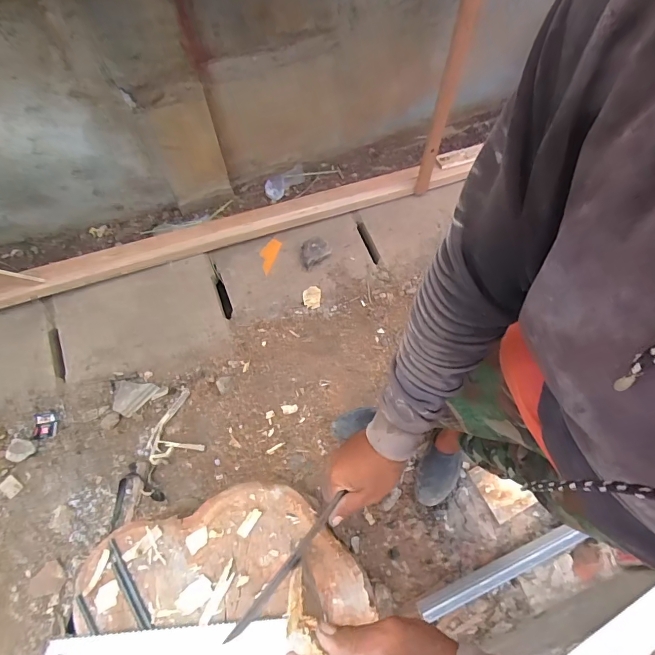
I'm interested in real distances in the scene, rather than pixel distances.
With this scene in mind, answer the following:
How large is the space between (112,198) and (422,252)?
1.22 m

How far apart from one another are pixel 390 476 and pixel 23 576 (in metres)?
1.21

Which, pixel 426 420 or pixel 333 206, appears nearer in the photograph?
pixel 426 420

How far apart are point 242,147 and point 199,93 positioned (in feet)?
1.05

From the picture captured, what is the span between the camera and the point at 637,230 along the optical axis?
0.20m

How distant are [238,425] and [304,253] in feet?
2.27

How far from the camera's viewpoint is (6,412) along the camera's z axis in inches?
54.14

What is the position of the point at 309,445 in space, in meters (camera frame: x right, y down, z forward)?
(-0.056, 0.376, 1.266)

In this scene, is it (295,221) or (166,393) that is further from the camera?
(295,221)

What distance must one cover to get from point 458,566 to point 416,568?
115mm

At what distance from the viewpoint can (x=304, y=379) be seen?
133.5 centimetres

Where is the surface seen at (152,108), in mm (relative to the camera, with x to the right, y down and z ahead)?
(-518, -650, 1180)

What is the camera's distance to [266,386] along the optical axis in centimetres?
133.2

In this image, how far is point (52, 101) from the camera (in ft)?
3.65

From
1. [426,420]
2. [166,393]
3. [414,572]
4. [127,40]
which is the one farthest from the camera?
[166,393]

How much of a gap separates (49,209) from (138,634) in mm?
1443

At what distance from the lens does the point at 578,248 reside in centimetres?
23.7

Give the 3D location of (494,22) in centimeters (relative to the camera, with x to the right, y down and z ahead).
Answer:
(57.0, -104.2, 136.0)

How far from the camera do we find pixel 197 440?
1271 mm

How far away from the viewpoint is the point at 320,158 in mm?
1734

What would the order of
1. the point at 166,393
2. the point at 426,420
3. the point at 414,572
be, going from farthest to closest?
1. the point at 166,393
2. the point at 414,572
3. the point at 426,420

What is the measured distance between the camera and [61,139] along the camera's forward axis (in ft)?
3.99

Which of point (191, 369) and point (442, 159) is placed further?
point (442, 159)
